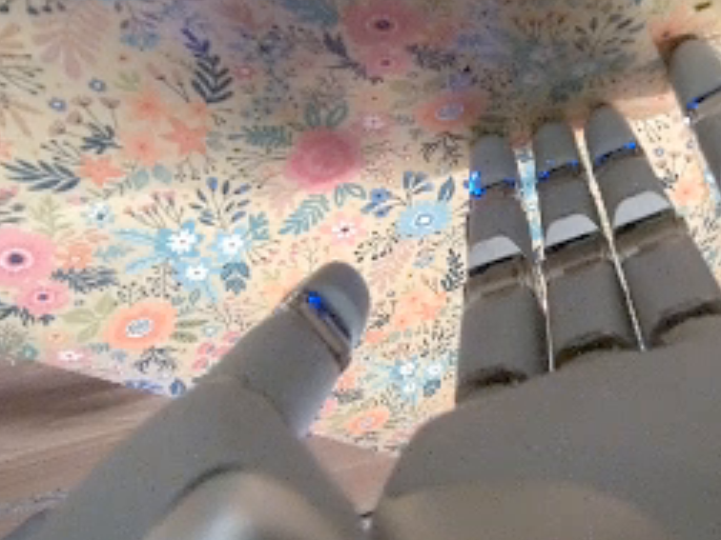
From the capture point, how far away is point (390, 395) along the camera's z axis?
25.7cm

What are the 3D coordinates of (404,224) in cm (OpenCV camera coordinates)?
(1.5, -1.3, 18.9)

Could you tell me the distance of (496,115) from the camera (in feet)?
0.50

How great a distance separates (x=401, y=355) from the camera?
0.24 meters

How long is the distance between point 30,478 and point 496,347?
36.2 cm

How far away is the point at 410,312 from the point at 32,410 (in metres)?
0.18

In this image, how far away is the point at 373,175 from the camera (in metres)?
0.17

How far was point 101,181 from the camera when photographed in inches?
6.83

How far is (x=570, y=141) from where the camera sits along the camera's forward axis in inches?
5.66

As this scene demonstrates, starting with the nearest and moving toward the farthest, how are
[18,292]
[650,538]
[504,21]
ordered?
[650,538], [504,21], [18,292]

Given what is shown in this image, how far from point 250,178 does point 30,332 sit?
8.1cm

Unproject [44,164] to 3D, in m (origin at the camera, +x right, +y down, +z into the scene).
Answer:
(-0.072, -0.024, 0.168)

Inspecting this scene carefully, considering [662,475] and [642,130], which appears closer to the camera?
[662,475]

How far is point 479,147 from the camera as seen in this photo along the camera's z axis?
0.16 meters

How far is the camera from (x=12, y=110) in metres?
0.15

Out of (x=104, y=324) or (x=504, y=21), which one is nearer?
(x=504, y=21)

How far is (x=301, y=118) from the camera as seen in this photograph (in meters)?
0.16

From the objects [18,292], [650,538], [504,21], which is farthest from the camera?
[18,292]

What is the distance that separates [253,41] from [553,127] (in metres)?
0.07

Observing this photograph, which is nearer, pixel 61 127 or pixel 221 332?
pixel 61 127

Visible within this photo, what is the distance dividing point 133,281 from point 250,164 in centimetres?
5.5

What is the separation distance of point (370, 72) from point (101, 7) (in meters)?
0.05

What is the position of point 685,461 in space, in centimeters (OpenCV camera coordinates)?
(3.0, 1.6, 5.6)
